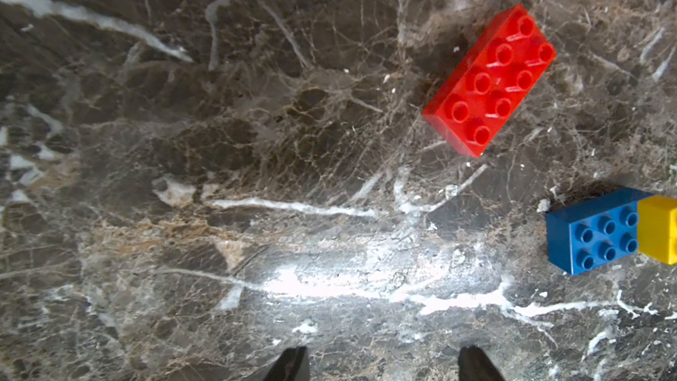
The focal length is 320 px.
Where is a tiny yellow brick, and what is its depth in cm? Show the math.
Pixel: (668, 223)
Edges: (668, 197), (668, 263)
Size in pixels = 263 - 197 = 66 px
Real size ≈ 3.5 cm
Distance from the camera = focal length × real size / size in pixels = 320 × 3.5 / 66 = 17.0 cm
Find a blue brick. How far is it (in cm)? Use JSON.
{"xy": [591, 229], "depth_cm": 18.3}
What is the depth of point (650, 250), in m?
0.191
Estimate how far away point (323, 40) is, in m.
0.150
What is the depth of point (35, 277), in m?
0.139
